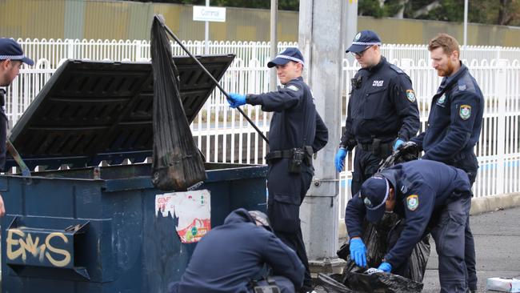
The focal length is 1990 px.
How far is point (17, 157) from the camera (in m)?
12.680
